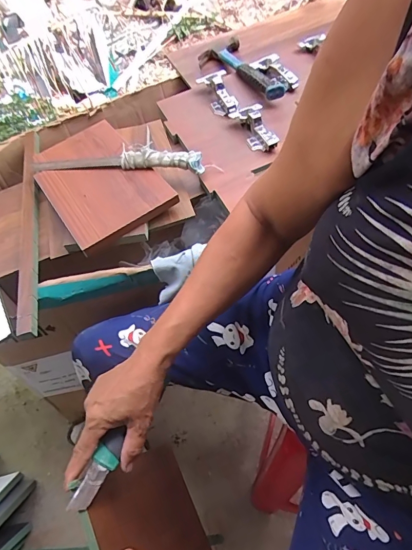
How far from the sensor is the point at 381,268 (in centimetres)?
24.8

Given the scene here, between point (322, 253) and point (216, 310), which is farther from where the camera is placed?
point (216, 310)

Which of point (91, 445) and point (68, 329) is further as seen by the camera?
point (68, 329)

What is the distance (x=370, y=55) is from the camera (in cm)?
22.6

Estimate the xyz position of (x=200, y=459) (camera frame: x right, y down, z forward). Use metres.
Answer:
(-0.013, 0.447, 0.888)

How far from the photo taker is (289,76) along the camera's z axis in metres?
0.714

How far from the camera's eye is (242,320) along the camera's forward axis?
1.668 ft

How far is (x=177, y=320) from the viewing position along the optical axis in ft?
1.342

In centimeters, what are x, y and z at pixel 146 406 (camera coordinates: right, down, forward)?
(-6.2, 13.9, 39.0)

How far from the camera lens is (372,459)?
31.9 cm

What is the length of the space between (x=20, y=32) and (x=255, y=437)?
1.685 meters

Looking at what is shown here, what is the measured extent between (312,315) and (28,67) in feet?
5.819

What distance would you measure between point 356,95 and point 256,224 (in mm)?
185

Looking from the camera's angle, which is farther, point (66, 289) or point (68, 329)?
point (68, 329)

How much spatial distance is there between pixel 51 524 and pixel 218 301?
2.475 feet

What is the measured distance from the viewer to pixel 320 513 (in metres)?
0.388

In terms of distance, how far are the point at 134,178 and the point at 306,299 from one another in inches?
14.63

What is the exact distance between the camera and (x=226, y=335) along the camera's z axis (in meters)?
0.507

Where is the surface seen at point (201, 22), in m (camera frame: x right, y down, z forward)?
(-0.023, -1.242, 2.007)

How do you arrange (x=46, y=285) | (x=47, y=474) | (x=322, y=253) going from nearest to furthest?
(x=322, y=253) < (x=46, y=285) < (x=47, y=474)

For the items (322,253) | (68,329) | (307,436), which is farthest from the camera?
(68,329)

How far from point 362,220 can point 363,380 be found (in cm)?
13.4

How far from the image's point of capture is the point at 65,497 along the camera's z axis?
846 millimetres
